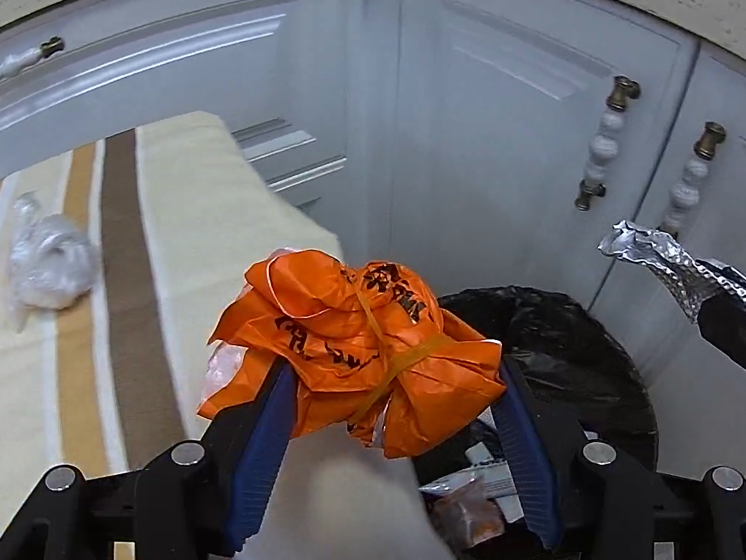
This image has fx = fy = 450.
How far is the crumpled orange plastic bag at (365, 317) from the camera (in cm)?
11.6
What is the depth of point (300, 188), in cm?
64.3
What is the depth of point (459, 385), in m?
0.100
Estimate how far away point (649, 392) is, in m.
0.385
